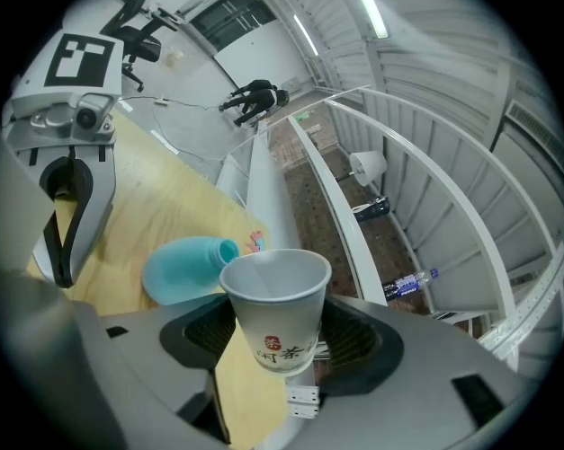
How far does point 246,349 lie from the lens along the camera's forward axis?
21.4cm

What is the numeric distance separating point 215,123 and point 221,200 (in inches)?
99.56

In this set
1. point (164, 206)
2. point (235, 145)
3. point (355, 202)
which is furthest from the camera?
point (235, 145)

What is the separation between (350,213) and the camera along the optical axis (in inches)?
16.90

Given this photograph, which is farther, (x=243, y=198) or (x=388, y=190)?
(x=243, y=198)

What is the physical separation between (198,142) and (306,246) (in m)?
1.808

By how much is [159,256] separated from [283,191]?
135.5cm

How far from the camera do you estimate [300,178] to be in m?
1.638

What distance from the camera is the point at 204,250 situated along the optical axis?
0.100 meters

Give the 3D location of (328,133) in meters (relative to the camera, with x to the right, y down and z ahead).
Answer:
(0.731, -1.431, 1.841)

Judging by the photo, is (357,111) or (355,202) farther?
(355,202)

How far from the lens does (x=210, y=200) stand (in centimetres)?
29.0

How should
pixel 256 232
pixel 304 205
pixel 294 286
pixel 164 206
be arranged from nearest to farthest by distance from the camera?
pixel 294 286 → pixel 164 206 → pixel 256 232 → pixel 304 205

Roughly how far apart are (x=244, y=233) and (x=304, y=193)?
1.241m

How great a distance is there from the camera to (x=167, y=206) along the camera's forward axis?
0.191 m

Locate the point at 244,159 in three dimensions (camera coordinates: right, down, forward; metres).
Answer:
(-0.665, -1.166, 2.232)

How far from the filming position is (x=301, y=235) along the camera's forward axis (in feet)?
4.074

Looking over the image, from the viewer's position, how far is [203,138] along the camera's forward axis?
153.3cm

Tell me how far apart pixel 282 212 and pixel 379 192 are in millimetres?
824

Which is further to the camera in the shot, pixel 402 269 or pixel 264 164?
pixel 264 164

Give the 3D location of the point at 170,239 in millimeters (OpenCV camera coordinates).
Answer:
(-178, 22, 180)

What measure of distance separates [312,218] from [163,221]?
3.949ft

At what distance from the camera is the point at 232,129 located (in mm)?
2367
